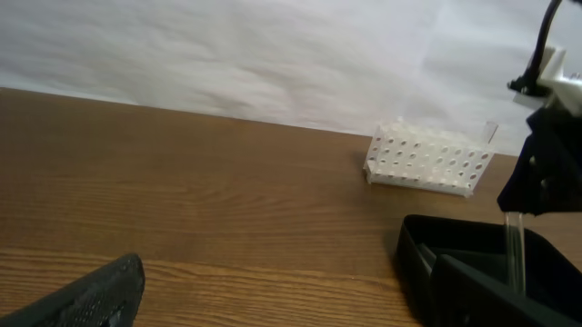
Tell me how wide the perforated white block located at (421,158) is. No need to be exact. Write numbers in words.
=> four inches
What is the real-world size of the perforated white block located at (421,158) at its longest? No need to be exact. Write numbers in words.
=> eight inches
